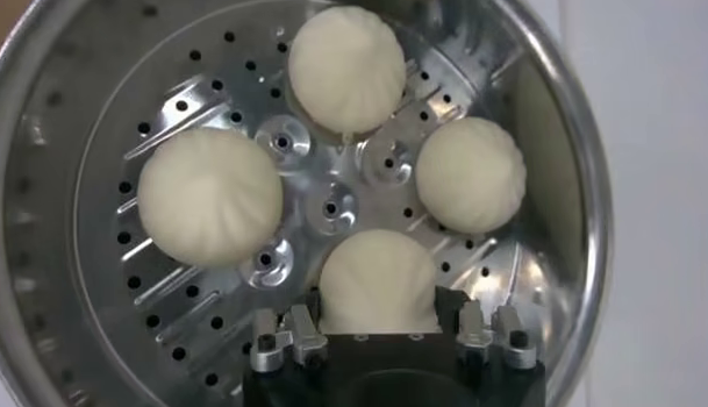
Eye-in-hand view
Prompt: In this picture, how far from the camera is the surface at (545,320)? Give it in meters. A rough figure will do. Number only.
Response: 0.23

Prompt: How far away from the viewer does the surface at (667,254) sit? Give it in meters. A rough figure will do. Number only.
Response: 0.37

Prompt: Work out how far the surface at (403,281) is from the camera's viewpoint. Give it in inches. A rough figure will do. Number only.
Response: 9

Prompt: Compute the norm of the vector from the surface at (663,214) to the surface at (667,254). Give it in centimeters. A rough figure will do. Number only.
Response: 4

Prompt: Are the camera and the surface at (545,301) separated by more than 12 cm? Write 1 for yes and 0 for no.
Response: 1

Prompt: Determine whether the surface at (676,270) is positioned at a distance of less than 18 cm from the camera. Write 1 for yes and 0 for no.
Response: 0

